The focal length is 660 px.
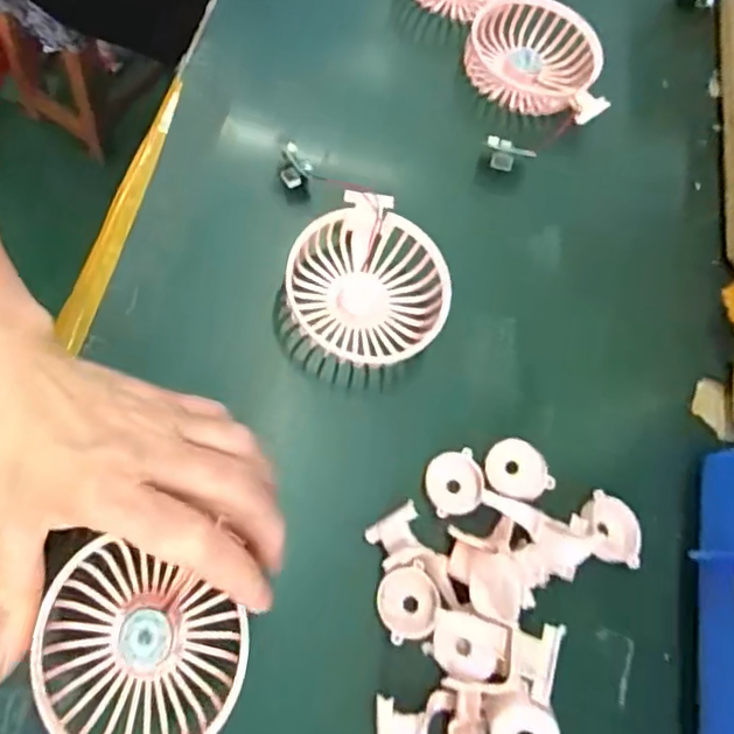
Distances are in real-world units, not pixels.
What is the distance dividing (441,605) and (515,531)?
0.055m

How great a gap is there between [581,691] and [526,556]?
6.3 centimetres

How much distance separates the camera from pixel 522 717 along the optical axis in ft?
1.094

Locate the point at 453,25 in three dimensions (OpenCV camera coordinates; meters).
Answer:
(0.063, -0.260, 0.472)

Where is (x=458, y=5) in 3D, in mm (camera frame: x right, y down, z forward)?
(67, -277, 474)

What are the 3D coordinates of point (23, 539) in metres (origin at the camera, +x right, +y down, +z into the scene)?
(-0.147, 0.070, 0.279)

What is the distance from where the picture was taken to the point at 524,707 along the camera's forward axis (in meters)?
0.333

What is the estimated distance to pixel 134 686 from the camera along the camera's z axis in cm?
31.5

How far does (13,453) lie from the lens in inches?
10.37

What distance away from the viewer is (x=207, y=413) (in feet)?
1.019

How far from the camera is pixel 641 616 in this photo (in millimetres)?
380

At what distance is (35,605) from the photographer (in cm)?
28.3

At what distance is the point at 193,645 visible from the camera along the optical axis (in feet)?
1.069

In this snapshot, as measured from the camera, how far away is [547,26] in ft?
1.520
